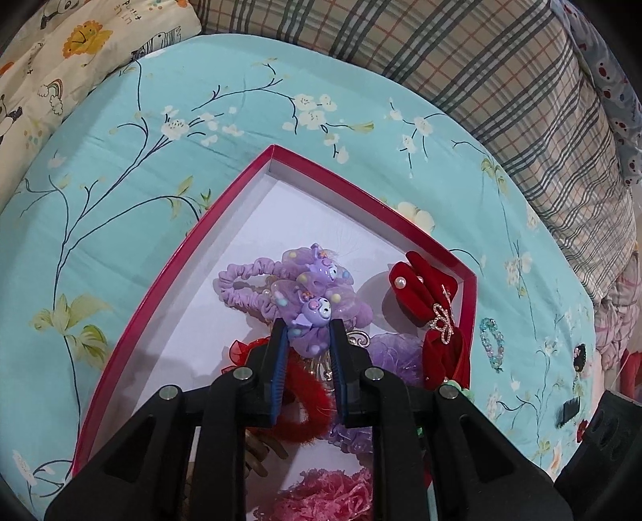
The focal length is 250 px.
In this photo, of the shallow red box at (185,257) and pixel (287,122), the one closer to the camera is the shallow red box at (185,257).
The distance from the camera to pixel (494,201) comes out to 25 cm.
Along the camera's viewing axis, pixel (345,405) is 7 cm out.
Of pixel (212,399) and pixel (129,412), the more remote from the camera is pixel (129,412).
The Euclidean distance from pixel (212,399) to the shallow red box at (185,257) measures 9 cm.
